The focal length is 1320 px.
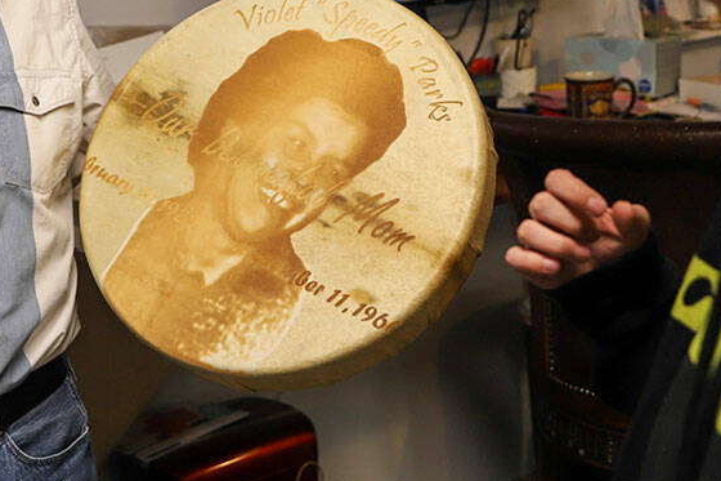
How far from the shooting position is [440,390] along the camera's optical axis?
344 centimetres

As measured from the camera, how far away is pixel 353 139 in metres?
1.67

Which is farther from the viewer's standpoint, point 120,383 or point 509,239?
point 509,239

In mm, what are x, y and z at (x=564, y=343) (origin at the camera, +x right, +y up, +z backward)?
(371, -187, -2439)

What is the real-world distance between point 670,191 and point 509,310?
1.33 metres

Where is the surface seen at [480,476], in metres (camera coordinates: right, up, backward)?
(0.32, -0.63, -3.61)

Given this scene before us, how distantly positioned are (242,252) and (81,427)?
0.36 metres

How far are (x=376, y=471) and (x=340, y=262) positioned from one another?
1837 millimetres

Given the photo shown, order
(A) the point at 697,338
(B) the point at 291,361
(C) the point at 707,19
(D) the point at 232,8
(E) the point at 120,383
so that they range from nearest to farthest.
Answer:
1. (A) the point at 697,338
2. (B) the point at 291,361
3. (D) the point at 232,8
4. (E) the point at 120,383
5. (C) the point at 707,19

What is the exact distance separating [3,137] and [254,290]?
382mm

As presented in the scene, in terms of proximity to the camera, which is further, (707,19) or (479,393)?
(707,19)

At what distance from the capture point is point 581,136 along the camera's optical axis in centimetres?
225

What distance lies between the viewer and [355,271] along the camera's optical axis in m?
1.57

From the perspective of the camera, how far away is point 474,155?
5.16 ft

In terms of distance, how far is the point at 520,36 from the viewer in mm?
3647

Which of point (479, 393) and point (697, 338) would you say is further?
point (479, 393)

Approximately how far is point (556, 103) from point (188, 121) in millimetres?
1801

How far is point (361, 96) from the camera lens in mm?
1690

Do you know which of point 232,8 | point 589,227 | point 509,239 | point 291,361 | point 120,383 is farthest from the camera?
point 509,239

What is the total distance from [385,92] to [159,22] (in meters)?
1.25

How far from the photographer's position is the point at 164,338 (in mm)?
1600

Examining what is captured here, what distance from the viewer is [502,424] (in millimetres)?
3624

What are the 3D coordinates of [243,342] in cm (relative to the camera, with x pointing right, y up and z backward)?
(-14, -12, -156)
